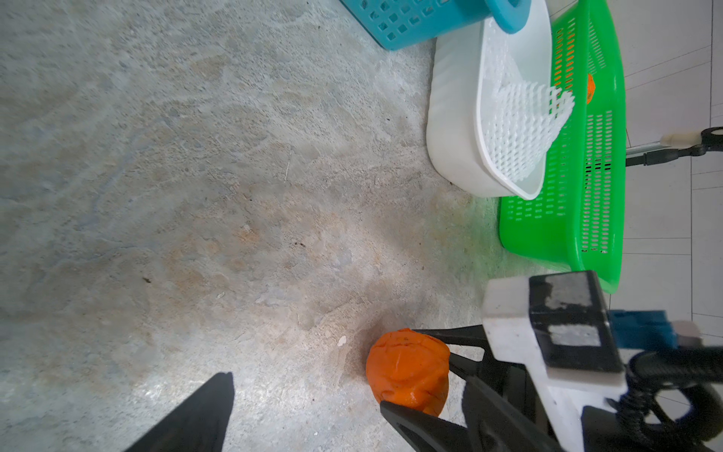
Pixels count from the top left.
In the approach direction, what's the distance between the fingertips and the green basket at pixel <563, 229> in millimeters? Answer: 197 millimetres
How far are the pincers' tips from the orange at pixel <408, 361> in millimeters? Answer: 106 millimetres
Please say if the blue basket at pixel <400, 22> is on the left or right of the tool. Answer: right
What is the lateral distance, with direction, from the gripper tips to the green basket at pixel <563, 229> in millimeters? Answer: 242 millimetres to the right
gripper pushed 77 millimetres where it points... still short of the blue basket at pixel <400, 22>? Return a boolean. Answer: true
